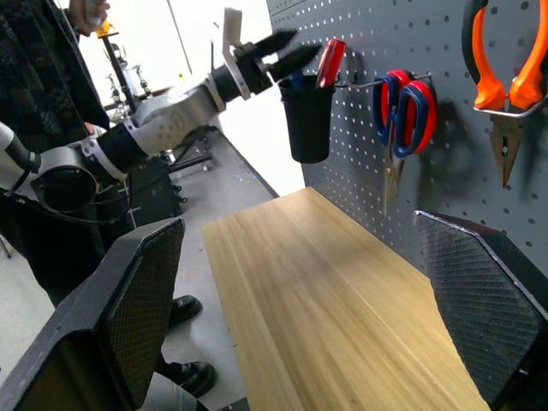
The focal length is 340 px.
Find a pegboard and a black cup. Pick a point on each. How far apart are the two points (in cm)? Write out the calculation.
Pegboard: pixel (409, 34), depth ≈ 35.2 cm
Black cup: pixel (306, 103), depth ≈ 45.8 cm
Gap in the image plane ≈ 10.4 cm
Depth gap = 45.8 - 35.2 = 10.6 cm
Straight-line distance = √(gap in the image plane² + depth gap²) = √(10.4² + 10.6²) = 14.8 cm
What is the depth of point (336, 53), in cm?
44.7
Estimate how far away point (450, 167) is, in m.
0.354
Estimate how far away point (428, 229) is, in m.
0.096
